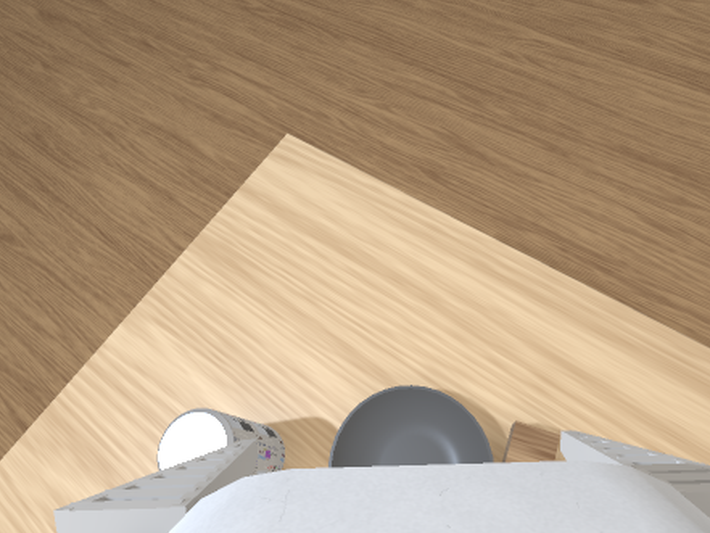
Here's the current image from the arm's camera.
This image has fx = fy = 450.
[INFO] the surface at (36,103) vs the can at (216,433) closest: can at (216,433)
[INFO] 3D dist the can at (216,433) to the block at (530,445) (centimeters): 26.7
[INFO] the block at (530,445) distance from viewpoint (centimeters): 37.1
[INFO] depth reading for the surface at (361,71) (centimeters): 190.3
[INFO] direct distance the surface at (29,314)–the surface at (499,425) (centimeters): 185.9
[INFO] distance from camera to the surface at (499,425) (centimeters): 41.8
